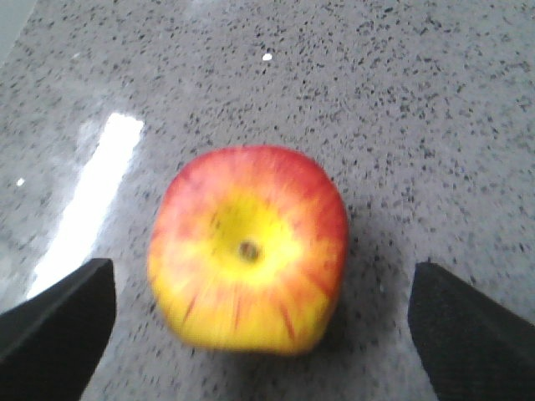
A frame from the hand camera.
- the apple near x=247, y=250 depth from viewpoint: 12.2 cm
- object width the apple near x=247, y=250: 6.0 cm
